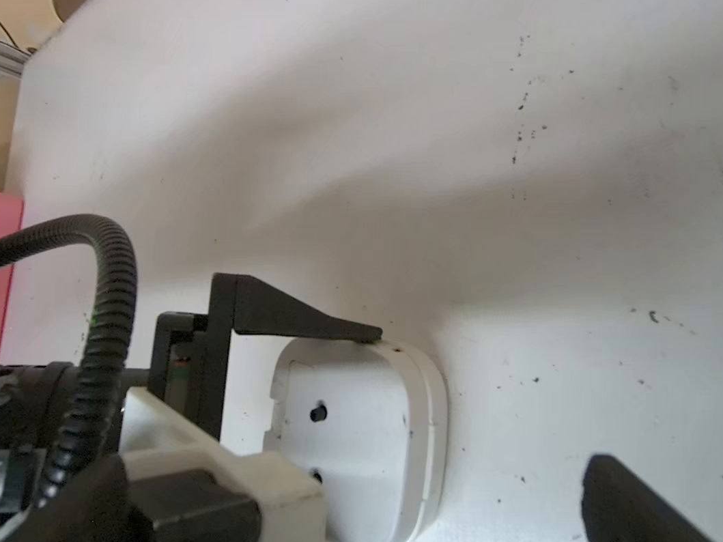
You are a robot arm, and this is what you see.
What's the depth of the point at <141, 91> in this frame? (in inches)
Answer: Approx. 17.8 inches
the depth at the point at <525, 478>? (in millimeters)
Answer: Approx. 211 millimeters
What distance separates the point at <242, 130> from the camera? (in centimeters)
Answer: Approx. 34.8 centimeters
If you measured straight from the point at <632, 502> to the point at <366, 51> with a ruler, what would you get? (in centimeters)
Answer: Approx. 26.7 centimeters
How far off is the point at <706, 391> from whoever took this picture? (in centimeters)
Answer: Approx. 17.9 centimeters
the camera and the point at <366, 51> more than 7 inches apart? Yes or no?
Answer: Yes
